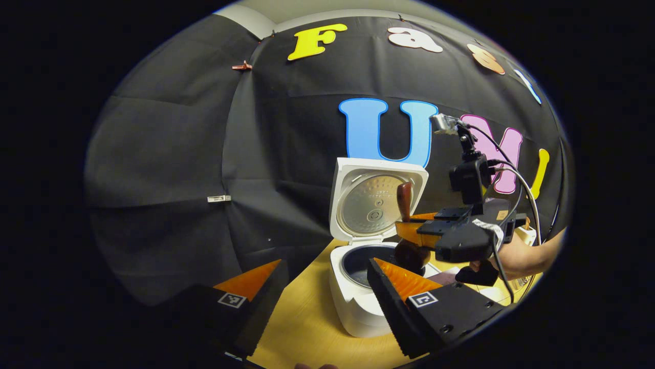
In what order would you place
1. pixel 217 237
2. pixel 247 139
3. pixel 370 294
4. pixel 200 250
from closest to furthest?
1. pixel 370 294
2. pixel 200 250
3. pixel 217 237
4. pixel 247 139

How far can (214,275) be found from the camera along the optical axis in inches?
19.17

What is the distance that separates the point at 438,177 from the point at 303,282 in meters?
0.591

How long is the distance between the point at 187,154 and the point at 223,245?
1.435ft

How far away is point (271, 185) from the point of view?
68.4 centimetres

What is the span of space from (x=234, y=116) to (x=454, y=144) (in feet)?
2.807

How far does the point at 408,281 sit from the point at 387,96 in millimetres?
565

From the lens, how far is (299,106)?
549mm

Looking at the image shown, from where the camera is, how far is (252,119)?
0.607 m

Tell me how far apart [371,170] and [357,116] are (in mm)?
281

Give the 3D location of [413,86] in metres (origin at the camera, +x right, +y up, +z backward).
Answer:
(0.292, 0.388, -0.393)

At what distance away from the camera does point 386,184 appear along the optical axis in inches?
13.95

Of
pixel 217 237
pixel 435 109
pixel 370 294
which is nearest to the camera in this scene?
pixel 370 294

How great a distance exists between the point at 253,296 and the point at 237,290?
16 mm

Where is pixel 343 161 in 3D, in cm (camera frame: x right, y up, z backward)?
(3.5, 6.1, -32.3)

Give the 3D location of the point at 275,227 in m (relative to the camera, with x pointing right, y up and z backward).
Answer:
(-0.233, -0.200, -0.702)

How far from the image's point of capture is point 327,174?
23.62 inches

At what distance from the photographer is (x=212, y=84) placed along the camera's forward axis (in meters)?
0.419

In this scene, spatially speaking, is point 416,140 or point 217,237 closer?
point 416,140

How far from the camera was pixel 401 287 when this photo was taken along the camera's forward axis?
0.084 m

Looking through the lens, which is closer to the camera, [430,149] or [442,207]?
[430,149]

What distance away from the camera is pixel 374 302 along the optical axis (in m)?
0.176
